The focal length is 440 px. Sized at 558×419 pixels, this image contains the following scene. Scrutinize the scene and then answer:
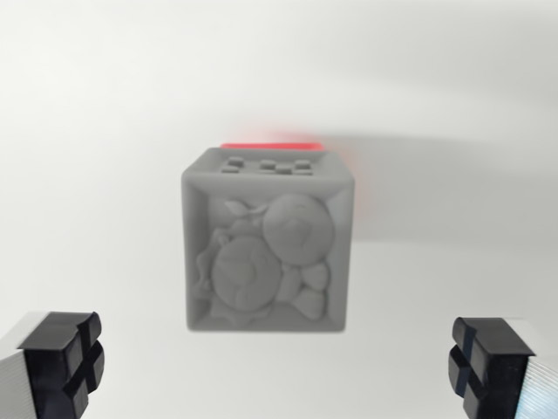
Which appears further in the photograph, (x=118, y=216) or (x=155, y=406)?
(x=155, y=406)

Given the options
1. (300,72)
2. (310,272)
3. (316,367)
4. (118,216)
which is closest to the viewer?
(310,272)

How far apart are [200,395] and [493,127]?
23.4 cm

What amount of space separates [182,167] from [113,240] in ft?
0.194

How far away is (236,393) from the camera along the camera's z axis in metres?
0.281

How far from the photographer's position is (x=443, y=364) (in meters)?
0.274

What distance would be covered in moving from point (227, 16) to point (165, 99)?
0.173 feet

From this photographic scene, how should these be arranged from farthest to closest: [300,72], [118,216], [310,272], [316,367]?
[316,367], [118,216], [300,72], [310,272]

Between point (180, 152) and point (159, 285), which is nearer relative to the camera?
point (180, 152)

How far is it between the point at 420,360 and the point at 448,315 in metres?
0.034

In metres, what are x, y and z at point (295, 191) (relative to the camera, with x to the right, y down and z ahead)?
(0.003, -0.006, 0.137)

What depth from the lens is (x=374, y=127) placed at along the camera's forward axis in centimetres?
23.4

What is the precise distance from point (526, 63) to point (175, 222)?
202 mm

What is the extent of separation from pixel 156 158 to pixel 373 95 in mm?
120

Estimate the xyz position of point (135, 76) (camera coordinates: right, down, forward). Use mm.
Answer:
(-77, -69, 227)

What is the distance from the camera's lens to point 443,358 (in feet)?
0.895

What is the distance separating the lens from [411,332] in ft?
0.880

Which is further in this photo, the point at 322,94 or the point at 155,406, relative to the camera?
the point at 155,406

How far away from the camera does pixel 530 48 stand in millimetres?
223

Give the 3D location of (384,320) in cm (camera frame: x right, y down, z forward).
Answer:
(5.9, 6.6, 26.6)

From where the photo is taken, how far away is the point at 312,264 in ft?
0.469

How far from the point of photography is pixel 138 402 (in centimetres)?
28.3

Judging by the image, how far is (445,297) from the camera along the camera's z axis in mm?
262
